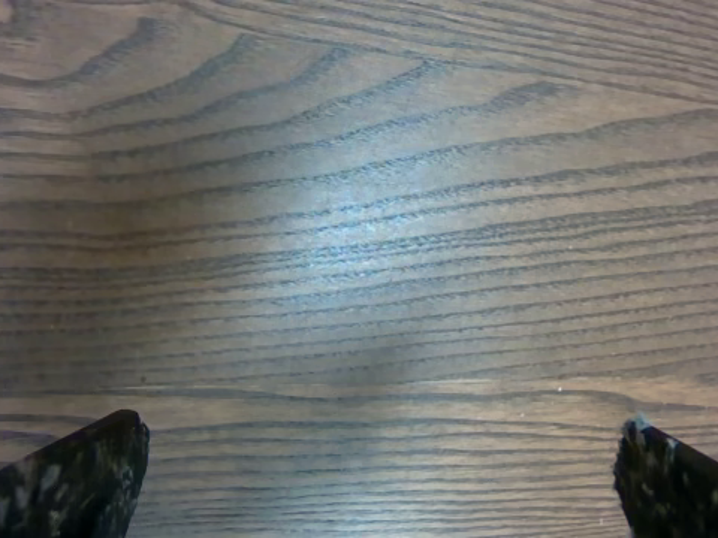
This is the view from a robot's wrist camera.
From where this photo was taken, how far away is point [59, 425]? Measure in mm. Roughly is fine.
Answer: approximately 160 millimeters
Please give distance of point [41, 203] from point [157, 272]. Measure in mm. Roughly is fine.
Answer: approximately 40 millimeters
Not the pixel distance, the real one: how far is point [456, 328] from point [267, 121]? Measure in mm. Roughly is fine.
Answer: approximately 102 millimeters
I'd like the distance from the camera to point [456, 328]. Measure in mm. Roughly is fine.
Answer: approximately 186 millimeters
